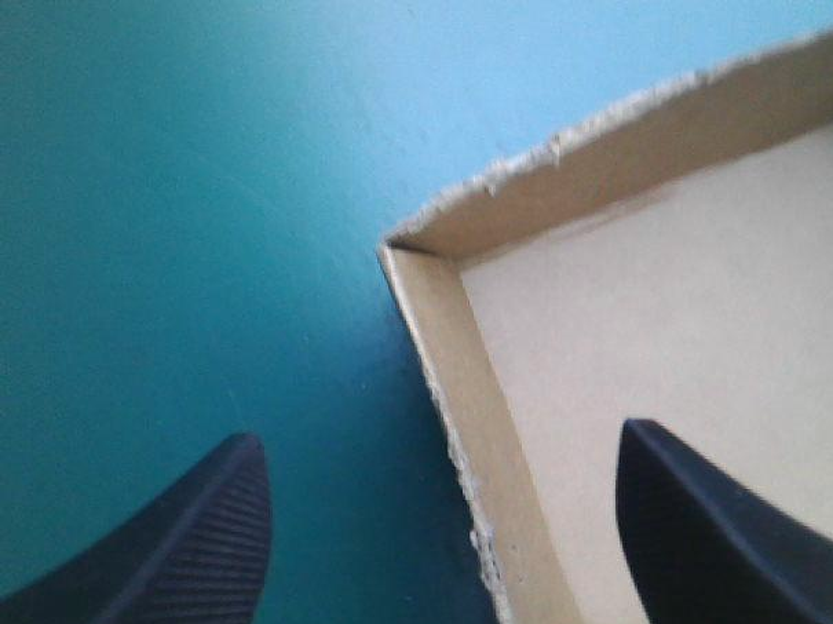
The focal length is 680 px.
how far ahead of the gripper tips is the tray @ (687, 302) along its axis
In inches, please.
7.0 inches
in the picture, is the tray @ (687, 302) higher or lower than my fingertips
higher
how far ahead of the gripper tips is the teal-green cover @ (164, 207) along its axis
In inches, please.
7.8 inches
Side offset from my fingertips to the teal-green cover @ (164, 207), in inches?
4.7 inches to the left
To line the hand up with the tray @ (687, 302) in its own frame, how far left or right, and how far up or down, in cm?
11.1 centimeters to the right, then 3.7 centimeters down
